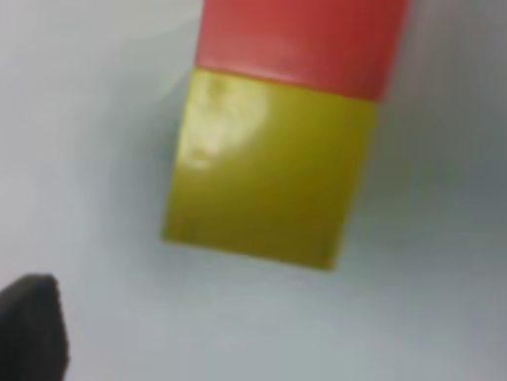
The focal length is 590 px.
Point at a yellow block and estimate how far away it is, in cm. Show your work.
Pixel: (270, 153)
Edges: (178, 152), (354, 185)
Apparent span = √((354 − 178)² + (185 − 152)²) = 179 px
True span ≈ 3.9 cm
Depth = focal length × true span / apparent span = 590 × 3.9 / 179 = 12.9 cm
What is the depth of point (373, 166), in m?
0.162
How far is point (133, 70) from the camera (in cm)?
16.2
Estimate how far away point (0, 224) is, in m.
0.174
